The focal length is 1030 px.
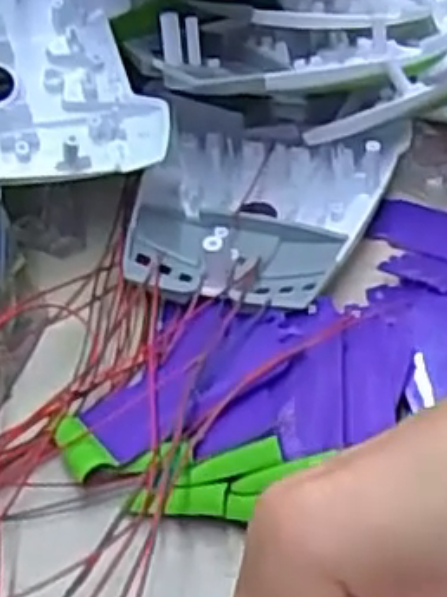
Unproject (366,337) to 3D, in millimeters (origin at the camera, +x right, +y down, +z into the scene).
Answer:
(46, 12, 330)

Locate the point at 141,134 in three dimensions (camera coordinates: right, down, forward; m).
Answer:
(-0.029, -0.058, 0.367)

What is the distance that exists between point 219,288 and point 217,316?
0.035ft

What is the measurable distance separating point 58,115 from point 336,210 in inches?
4.22

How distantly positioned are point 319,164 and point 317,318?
0.087 metres

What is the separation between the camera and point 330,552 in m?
0.192

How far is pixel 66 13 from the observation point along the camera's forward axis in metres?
0.377

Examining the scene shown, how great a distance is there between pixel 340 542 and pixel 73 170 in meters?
0.192

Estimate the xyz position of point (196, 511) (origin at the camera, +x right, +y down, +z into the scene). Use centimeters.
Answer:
(-0.7, 5.8, 29.1)

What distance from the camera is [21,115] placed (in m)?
0.362

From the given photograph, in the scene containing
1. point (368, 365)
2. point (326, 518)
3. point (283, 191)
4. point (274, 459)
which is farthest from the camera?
point (283, 191)

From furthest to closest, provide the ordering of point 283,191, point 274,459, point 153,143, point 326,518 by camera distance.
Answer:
point 283,191 > point 153,143 > point 274,459 > point 326,518

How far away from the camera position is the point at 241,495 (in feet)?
0.956

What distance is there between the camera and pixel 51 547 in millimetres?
292

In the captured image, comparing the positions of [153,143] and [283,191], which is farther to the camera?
[283,191]

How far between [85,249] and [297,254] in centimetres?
8.2

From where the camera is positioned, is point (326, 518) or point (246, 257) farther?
point (246, 257)

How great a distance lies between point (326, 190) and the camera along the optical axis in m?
0.398

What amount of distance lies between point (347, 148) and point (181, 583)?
0.600 ft

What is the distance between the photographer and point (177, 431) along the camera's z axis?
1.006 feet

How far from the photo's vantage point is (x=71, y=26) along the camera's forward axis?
0.373 meters

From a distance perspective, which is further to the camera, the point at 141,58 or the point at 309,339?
the point at 141,58

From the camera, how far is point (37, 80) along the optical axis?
372 mm
